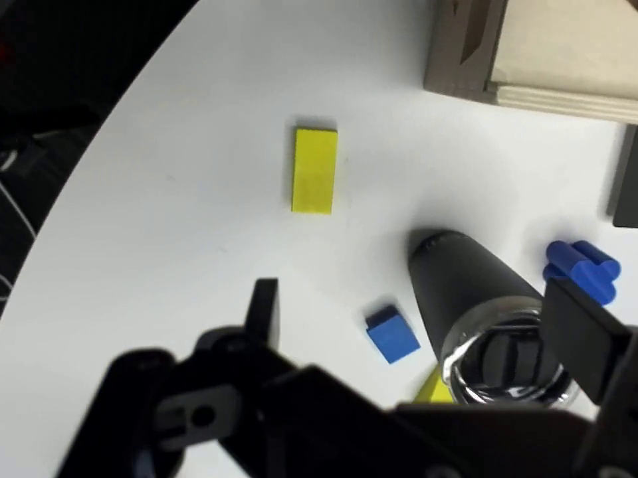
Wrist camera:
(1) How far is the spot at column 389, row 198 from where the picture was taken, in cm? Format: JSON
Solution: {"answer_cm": 36.6}
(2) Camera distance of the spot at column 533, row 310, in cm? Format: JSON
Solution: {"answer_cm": 24.2}
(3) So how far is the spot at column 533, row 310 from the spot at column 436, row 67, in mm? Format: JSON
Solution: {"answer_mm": 163}
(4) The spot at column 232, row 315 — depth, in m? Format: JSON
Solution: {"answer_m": 0.395}
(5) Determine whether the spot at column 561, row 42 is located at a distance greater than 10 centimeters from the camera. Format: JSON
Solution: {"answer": true}
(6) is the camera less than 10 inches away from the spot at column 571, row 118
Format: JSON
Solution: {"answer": false}
